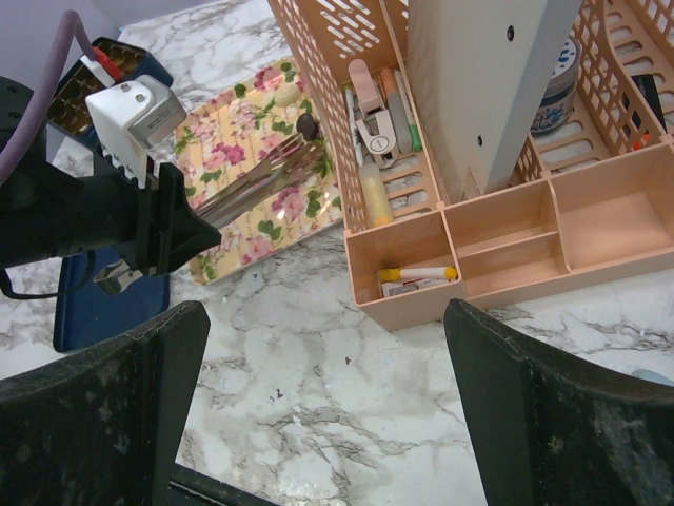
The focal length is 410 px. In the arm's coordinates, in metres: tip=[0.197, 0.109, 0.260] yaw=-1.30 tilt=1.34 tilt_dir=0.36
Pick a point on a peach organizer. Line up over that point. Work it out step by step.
Peach organizer: pixel (581, 220)
Where the gripper would land: (438, 394)
Gap right in the picture ≈ 0.142 m
Gap up in the picture ≈ 0.129 m
Picture right, in the arm's axes = (cos(yaw), sin(yaw)) = (cos(-1.30), sin(-1.30)) = (0.267, -0.964)
Picture up, in the arm's axes = (-sin(yaw), cos(yaw)) = (0.964, 0.267)
Move = gap right × picture right + gap up × picture up = 0.142 × (0.267, -0.964) + 0.129 × (0.964, 0.267) = (0.162, -0.102) m
New position = tip + move = (0.197, 0.109) + (0.162, -0.102) = (0.359, 0.007) m
Distance to move = √(0.162² + (-0.102)²) = 0.191 m
Lined up already (within 0.02 m)? 0.191 ≥ 0.02, so no
